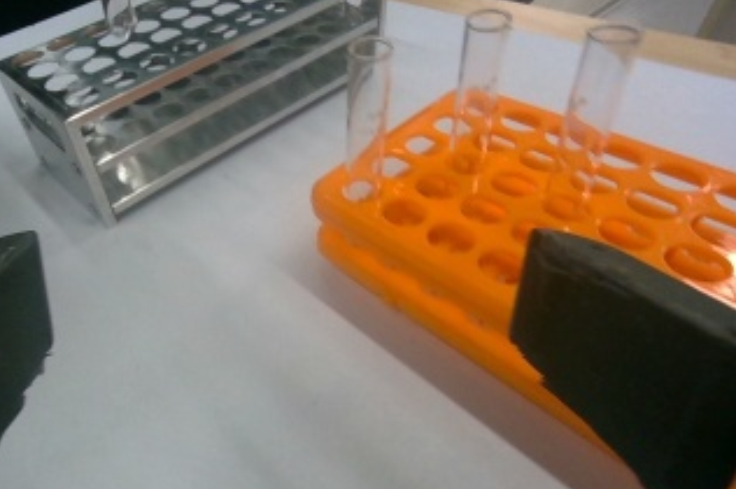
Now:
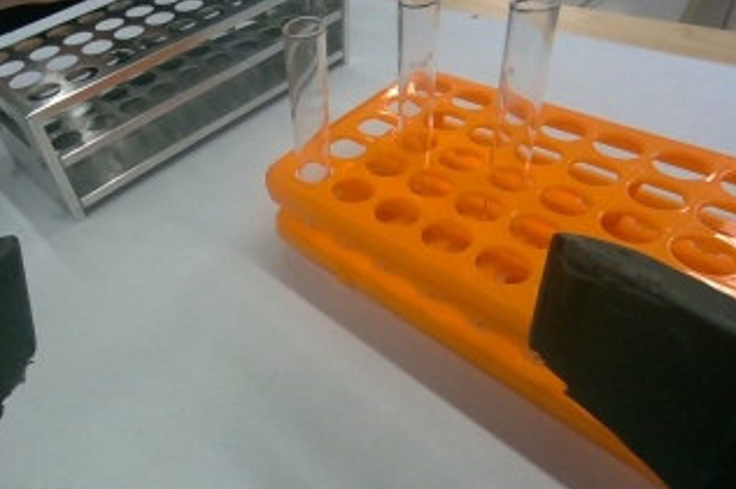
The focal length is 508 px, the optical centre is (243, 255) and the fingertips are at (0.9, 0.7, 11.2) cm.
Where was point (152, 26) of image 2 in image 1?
[189, 30]
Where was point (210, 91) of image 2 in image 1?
[246, 98]
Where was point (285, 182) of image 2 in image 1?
[332, 200]
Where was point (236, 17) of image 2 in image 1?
[277, 24]
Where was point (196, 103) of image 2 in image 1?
[229, 110]
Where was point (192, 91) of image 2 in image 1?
[228, 98]
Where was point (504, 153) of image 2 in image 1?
[560, 180]
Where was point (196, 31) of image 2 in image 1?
[236, 38]
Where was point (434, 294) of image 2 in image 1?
[483, 321]
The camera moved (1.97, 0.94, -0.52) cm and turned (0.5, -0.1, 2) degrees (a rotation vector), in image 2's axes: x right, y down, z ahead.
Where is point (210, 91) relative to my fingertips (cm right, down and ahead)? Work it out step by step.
In image 1: (246, 98)
Lens distortion: small
Corrected for the turn = (246, 98) rotated by (-0.5, 0.1, -2) degrees = (241, 103)
Shift in x = 241 − 210 = 31 px
Pixels from centre = 241 − 243 = -2 px
Depth = (focal length × move right − pixels from centre × move ahead) ÷ shift = (508 × 1.97 − (-2) × (-0.52)) ÷ 31 = (1000.76 − 1.04) ÷ 31 = 999.72 ÷ 31 = 32.2 cm
Right of the camera = (x − centre x) × depth ÷ focal length = (210 − 243) × 32.2 ÷ 508 = -2.1 cm
Down from the camera = (y − centre y) × depth ÷ focal length = (91 − 255) × 32.2 ÷ 508 = -10.4 cm
Offset = (right, down, depth) − fingertips = (-2.1, -10.4, 32.2) − (0.9, 0.7, 11.2) = (-3.0, -11.1, 21.0) cm
Would closing now pinch that exact spot? no
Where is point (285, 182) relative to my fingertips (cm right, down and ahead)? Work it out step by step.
In image 1: (332, 200)
Lens distortion: small
Corrected for the turn = (332, 200) rotated by (-0.5, 0.1, -2) degrees = (331, 201)
Shift in x = 331 − 285 = 46 px
Pixels from centre = 331 − 243 = 88 px
Depth = (focal length × move right − pixels from centre × move ahead) ÷ shift = (508 × 1.97 − 88 × (-0.52)) ÷ 46 = (1000.76 − (-45.76)) ÷ 46 = 1046.52 ÷ 46 = 22.8 cm
Right of the camera = (x − centre x) × depth ÷ focal length = (285 − 243) × 22.8 ÷ 508 = 1.9 cm
Down from the camera = (y − centre y) × depth ÷ focal length = (182 − 255) × 22.8 ÷ 508 = -3.3 cm
Offset = (right, down, depth) − fingertips = (1.9, -3.3, 22.8) − (0.9, 0.7, 11.2) = (1.0, -4.0, 11.6) cm
Would closing now pinch that exact spot? no
